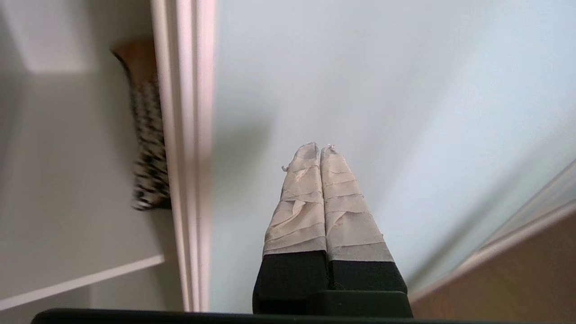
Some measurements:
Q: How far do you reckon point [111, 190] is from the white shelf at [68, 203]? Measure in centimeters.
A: About 5.5 centimeters.
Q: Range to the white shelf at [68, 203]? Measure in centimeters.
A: I'd estimate 40.5 centimeters.
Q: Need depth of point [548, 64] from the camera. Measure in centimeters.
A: Depth: 26.9 centimeters.
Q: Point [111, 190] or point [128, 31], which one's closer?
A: Should be point [111, 190].
